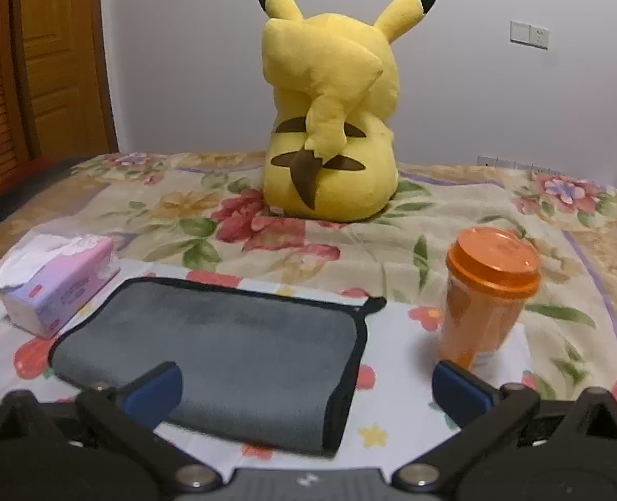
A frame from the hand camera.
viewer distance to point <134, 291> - 0.43 metres
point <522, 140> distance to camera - 1.41 metres
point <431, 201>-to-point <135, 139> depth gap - 1.13 metres
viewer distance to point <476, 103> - 1.39 metres
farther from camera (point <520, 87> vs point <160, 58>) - Point <160, 58>
